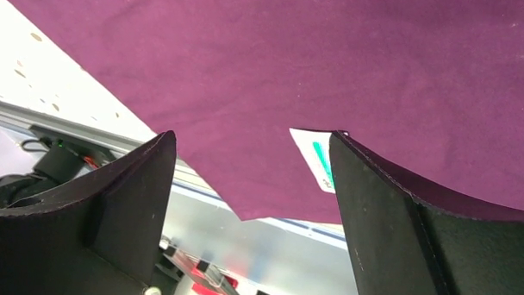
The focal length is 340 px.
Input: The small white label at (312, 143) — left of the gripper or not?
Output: No
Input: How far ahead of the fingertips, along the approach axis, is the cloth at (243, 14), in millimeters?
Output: Approx. 93 mm
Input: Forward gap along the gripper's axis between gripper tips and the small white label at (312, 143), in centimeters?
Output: Approx. 6.7 cm
